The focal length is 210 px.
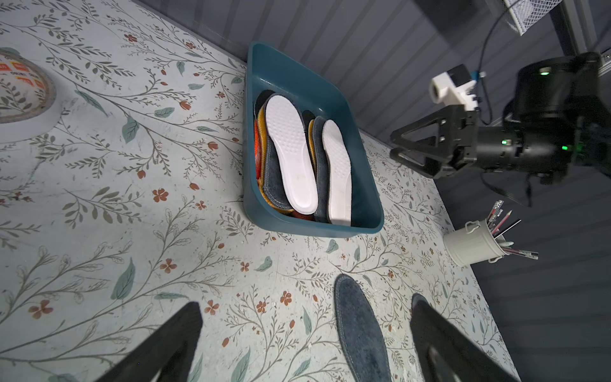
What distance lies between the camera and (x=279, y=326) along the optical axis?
0.851 feet

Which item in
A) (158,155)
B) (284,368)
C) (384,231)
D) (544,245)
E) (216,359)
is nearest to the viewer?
(216,359)

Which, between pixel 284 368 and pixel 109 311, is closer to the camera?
pixel 109 311

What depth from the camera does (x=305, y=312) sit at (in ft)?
0.94

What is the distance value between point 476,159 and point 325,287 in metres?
0.26

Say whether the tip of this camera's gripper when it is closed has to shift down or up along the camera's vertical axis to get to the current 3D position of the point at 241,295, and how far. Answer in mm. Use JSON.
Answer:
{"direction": "down", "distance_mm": 65}

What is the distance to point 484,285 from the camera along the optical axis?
0.63 meters

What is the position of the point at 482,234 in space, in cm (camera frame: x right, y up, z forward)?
(44.8, -10.3, 54.0)

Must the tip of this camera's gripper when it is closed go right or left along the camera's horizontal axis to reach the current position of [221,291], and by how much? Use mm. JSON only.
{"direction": "left", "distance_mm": 94}

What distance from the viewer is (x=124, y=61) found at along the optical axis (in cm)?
30.2

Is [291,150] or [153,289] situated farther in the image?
[291,150]

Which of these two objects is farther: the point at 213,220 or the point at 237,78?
the point at 237,78

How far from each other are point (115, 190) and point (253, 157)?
14.8 cm

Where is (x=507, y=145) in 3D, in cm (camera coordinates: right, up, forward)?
(25.1, 5.2, 26.5)

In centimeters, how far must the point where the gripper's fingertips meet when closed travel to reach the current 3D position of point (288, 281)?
20.9

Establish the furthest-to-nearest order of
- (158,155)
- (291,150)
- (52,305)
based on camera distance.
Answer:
(291,150), (158,155), (52,305)

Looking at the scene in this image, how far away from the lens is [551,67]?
0.809ft

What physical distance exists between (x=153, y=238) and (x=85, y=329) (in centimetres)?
8.1

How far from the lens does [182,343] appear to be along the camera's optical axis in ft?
0.27

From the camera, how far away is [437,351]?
0.08 metres

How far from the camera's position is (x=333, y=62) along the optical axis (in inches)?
20.15

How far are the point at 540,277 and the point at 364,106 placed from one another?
0.62 m

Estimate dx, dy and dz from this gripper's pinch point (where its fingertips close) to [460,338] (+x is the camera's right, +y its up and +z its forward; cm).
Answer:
(5.2, 0.4, -2.3)

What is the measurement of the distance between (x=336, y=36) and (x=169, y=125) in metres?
0.39

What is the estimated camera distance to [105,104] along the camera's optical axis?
262mm

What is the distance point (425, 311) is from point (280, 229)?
0.715 feet

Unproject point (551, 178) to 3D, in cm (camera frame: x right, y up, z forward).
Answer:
(30.9, 1.5, 26.8)
